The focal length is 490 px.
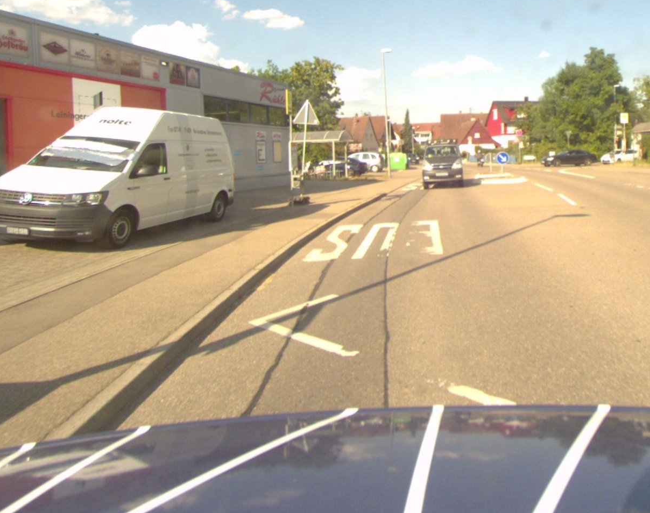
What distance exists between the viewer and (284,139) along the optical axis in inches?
897

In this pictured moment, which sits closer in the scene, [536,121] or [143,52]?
[143,52]

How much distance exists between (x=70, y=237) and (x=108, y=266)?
66 centimetres

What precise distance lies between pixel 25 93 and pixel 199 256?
553 centimetres

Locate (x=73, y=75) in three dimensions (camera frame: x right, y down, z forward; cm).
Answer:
(-614, -469, 1357)

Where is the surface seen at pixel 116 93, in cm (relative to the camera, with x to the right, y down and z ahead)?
(-489, -405, 1290)

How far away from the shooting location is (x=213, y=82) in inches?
712

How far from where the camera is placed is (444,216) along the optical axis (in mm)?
12671

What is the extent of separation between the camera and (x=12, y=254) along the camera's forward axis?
30.7 feet

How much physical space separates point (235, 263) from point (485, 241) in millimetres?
4089

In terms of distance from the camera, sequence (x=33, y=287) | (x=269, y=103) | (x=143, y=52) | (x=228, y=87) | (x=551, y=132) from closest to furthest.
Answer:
(x=33, y=287) → (x=143, y=52) → (x=228, y=87) → (x=269, y=103) → (x=551, y=132)

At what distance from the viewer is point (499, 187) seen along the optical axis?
18.1 metres

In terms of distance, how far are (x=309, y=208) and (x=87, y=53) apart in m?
7.07

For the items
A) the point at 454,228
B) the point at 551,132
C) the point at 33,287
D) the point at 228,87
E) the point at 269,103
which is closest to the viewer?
the point at 33,287

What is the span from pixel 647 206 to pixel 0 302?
12140 millimetres

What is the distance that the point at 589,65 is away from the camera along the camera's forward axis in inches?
1794

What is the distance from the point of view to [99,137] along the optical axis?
9.65 meters

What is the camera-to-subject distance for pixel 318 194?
67.2 ft

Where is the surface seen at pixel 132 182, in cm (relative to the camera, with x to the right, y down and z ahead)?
(-307, -133, 909)

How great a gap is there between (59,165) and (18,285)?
7.94 feet

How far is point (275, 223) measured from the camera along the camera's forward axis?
12.5 m

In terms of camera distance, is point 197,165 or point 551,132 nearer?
point 197,165
